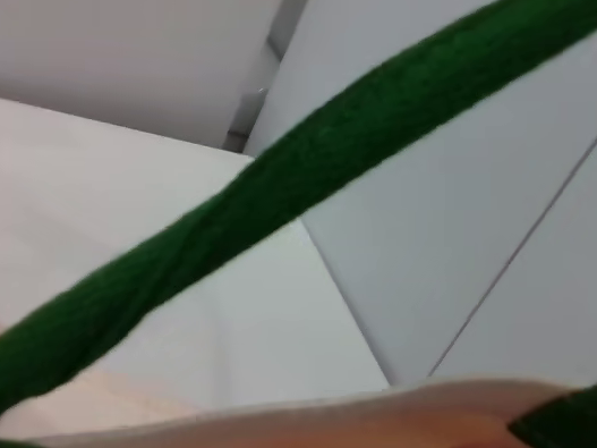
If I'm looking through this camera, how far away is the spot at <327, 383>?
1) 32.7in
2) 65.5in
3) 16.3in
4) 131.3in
3) 16.3in

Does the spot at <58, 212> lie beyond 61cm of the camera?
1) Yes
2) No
2) No

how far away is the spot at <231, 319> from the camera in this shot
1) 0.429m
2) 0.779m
1) 0.429m

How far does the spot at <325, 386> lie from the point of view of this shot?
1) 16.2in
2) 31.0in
1) 16.2in

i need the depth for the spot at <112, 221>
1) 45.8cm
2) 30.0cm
1) 45.8cm

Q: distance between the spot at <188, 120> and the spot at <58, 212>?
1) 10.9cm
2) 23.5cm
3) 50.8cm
2) 23.5cm

